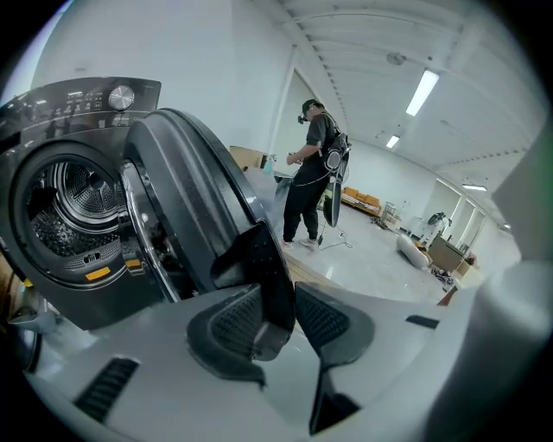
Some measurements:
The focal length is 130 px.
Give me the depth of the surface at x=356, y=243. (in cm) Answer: About 213.0 cm from the camera.
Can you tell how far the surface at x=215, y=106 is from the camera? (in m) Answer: 0.841 m from the camera.
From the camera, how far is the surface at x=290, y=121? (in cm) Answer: About 168.9 cm.
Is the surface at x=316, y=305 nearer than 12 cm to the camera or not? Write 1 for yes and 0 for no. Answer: 1
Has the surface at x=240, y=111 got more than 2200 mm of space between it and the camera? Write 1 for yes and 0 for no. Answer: 0
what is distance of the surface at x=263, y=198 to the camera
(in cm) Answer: The camera is 133.0 cm from the surface at x=263, y=198.
